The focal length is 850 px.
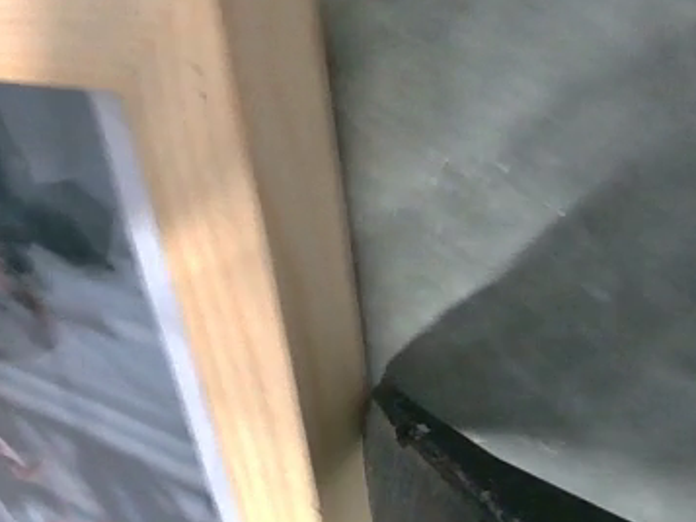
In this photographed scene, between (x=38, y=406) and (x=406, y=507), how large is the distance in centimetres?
12.1

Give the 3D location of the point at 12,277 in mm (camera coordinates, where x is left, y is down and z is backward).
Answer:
(73, 3, -176)

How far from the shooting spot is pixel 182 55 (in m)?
0.103

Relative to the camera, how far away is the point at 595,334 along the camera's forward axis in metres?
0.123

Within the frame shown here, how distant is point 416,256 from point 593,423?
36mm

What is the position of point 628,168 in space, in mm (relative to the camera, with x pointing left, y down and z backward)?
(-33, -11, -108)

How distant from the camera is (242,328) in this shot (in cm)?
12.6

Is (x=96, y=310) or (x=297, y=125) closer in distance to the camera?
(x=297, y=125)

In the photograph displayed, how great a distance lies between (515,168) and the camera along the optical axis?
0.114 meters

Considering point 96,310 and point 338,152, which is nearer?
point 338,152

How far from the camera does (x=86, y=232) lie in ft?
0.502

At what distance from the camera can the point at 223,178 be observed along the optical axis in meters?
0.111

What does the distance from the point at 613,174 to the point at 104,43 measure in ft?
0.216

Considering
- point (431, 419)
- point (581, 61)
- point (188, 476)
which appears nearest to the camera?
point (581, 61)

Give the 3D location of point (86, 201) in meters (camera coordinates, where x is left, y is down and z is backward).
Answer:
(0.047, -0.011, -0.148)

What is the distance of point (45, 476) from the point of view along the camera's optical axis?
0.742 feet

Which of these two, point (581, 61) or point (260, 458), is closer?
point (581, 61)

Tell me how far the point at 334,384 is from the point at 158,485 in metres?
0.076

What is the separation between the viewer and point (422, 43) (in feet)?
0.362

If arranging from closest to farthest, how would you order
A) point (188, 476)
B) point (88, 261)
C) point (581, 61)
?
point (581, 61) < point (88, 261) < point (188, 476)

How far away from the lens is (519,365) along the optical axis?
0.133m

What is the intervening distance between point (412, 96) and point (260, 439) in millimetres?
61
